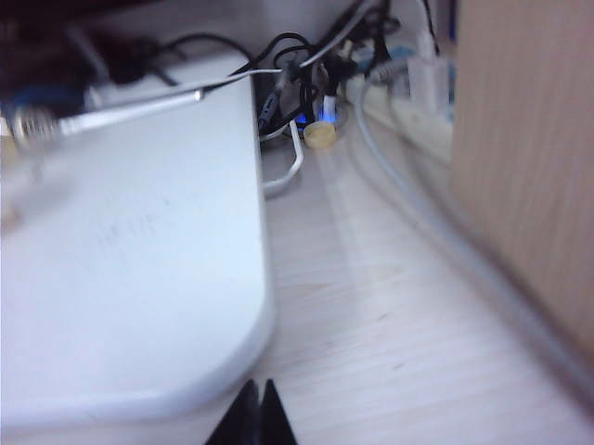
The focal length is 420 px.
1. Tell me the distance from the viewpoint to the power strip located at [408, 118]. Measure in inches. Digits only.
14.9
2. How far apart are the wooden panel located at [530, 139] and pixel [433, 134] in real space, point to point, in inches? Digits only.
5.7
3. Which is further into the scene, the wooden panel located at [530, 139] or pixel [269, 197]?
pixel [269, 197]
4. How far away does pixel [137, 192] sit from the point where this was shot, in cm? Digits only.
31.2
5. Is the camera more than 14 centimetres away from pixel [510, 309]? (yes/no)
yes
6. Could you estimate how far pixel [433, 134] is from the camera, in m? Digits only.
0.353
